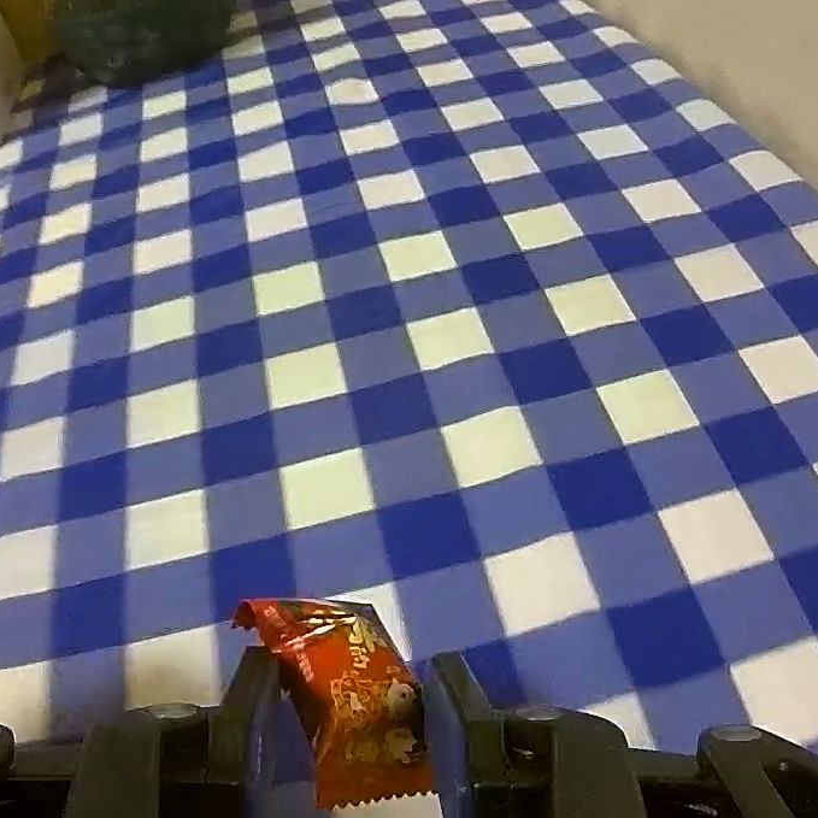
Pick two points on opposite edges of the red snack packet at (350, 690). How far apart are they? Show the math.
Physical span ~ 1.9 cm
Edges: (299, 714), (405, 666)
Span in the image = sqrt((405 - 299)**2 + (714 - 666)**2) = 116 px
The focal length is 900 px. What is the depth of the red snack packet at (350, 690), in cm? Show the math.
Depth = focal length * physical span / span in the image = 900 * 1.9 / 116 = 14.7 cm
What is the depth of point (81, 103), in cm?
56.1
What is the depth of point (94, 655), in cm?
26.9
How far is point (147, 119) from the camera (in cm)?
51.6
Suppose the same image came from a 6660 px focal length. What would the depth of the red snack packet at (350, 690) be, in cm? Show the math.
Depth = focal length * physical span / span in the image = 6660 * 1.9 / 116 = 109.1 cm
